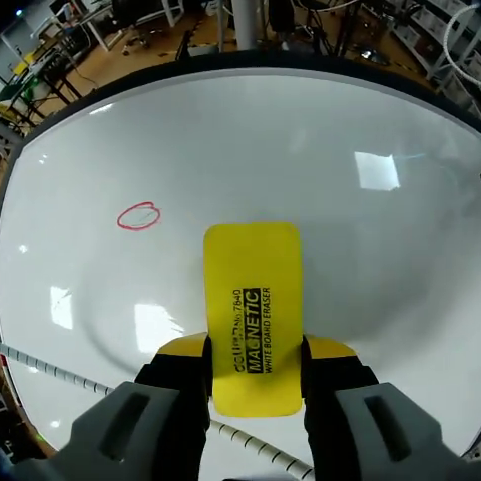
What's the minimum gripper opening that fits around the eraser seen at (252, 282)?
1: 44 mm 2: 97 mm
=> 1
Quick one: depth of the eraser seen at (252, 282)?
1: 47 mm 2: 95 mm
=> 2
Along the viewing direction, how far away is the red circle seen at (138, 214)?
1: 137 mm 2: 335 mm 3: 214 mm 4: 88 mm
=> 1
